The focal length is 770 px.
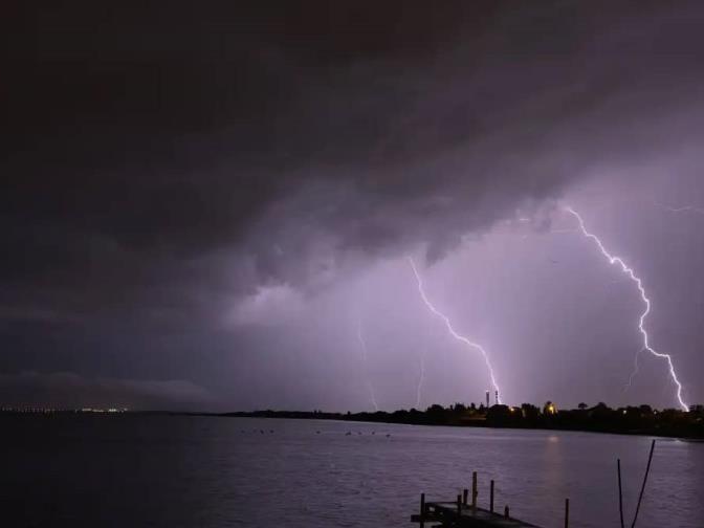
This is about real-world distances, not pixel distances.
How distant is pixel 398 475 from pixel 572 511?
27.3 metres

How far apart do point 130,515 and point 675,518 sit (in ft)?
114

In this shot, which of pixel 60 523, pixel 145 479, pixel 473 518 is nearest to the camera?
pixel 473 518

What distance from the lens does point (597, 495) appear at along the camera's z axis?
196ft

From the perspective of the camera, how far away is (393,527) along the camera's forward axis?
42.9 metres

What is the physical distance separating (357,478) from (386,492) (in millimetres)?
12801

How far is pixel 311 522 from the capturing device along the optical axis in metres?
45.2

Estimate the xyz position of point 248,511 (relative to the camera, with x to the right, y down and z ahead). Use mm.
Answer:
(-6583, 15874, 49429)

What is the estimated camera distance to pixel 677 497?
59.9 metres

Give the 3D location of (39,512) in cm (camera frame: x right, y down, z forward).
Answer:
(-1935, 1543, 4843)

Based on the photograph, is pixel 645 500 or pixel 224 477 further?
pixel 224 477

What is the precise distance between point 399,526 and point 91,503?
889 inches

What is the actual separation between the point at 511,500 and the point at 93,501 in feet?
98.3

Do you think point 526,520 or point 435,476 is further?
point 435,476

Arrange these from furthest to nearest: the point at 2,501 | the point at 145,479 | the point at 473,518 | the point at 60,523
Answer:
the point at 145,479 → the point at 2,501 → the point at 60,523 → the point at 473,518

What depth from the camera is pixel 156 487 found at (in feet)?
206

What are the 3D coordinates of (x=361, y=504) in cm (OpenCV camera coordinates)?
(70, 1652, 5267)

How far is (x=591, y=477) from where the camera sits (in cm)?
7533

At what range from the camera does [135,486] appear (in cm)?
6352

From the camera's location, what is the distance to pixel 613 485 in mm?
66670

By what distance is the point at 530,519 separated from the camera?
47055mm

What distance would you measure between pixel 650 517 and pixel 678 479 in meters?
27.6
